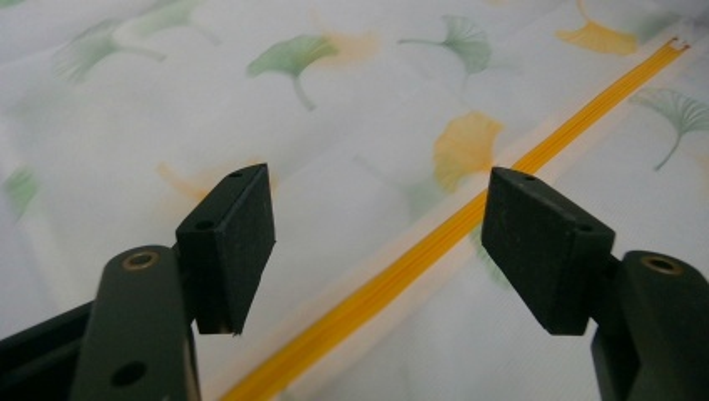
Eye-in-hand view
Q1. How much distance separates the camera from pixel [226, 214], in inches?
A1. That's 3.1 in.

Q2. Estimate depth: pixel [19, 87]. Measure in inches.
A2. 7.6 in.

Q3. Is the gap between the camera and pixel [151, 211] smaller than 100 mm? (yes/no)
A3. No

